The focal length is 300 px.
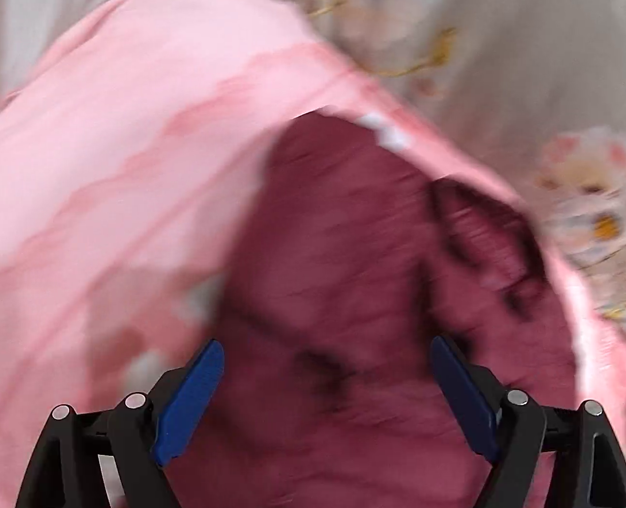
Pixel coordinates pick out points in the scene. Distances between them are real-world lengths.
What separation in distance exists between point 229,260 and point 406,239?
0.592 feet

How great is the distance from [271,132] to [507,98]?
0.353m

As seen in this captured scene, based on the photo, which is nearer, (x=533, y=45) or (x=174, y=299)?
(x=174, y=299)

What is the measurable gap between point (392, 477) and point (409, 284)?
0.568 ft

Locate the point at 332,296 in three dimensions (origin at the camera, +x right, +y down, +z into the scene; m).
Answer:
(0.015, 0.033, 0.230)

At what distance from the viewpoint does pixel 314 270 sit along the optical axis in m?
0.235

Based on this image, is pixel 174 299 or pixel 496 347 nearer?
pixel 174 299

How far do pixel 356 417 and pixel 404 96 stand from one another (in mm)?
467

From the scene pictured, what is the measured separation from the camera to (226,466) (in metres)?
0.135

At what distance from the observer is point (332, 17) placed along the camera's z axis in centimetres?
36.5

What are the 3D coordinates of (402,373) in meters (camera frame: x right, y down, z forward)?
(0.070, 0.095, 0.216)

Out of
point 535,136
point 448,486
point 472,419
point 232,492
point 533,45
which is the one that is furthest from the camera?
point 535,136

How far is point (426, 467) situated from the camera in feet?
0.570

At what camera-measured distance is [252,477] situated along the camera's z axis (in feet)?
0.445

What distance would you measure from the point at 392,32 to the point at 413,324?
408 millimetres

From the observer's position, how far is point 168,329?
0.172 m

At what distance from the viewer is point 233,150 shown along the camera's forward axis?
27.2cm

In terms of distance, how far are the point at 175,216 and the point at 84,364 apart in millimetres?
132

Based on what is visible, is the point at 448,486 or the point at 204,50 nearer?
the point at 448,486

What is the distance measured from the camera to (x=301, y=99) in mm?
326

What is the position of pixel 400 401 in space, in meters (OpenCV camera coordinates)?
(0.066, 0.113, 0.200)

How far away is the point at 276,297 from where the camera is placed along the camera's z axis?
8.21 inches

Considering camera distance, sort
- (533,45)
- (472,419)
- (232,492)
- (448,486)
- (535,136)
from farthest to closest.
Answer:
(535,136)
(533,45)
(448,486)
(232,492)
(472,419)
